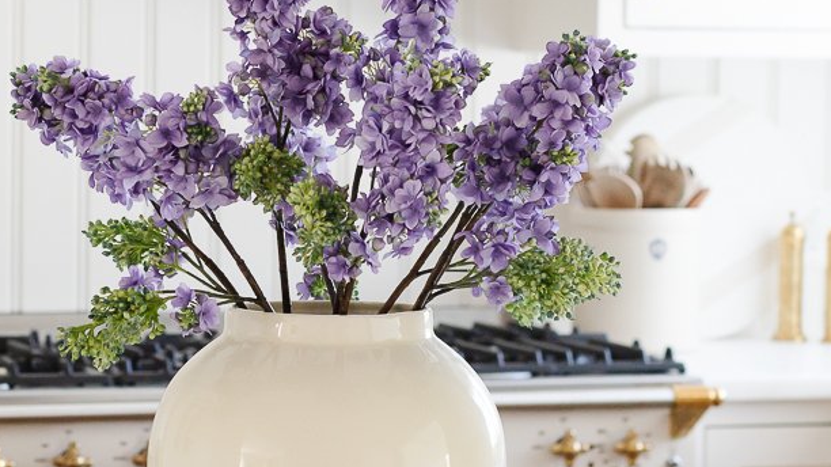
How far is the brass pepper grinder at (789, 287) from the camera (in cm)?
440.6
